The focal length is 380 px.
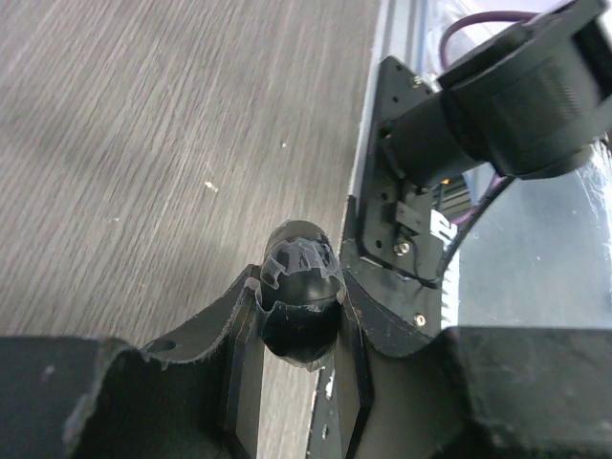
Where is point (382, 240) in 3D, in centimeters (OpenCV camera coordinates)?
(5.3, 0.6, 26.7)

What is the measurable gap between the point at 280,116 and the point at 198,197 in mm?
89

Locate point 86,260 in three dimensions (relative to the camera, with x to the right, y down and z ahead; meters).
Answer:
(-0.099, 0.013, 0.167)

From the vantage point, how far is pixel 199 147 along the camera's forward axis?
214 mm

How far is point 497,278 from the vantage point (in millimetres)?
363

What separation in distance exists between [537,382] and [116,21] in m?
0.251

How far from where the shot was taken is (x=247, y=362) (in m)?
0.092

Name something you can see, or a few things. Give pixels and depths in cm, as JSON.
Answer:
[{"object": "small white marking", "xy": [443, 228], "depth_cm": 33.4}, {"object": "black bracket", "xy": [402, 191], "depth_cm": 29.1}]

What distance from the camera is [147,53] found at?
212 mm

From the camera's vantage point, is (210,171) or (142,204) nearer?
(142,204)

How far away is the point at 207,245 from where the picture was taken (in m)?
0.202

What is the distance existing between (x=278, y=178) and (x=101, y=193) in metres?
0.103

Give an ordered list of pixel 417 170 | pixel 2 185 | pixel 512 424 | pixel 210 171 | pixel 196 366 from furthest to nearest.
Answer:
pixel 417 170 → pixel 210 171 → pixel 2 185 → pixel 196 366 → pixel 512 424

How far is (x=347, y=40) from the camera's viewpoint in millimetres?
325

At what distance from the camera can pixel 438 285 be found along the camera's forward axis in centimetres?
29.2

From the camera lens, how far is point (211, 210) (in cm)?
20.9
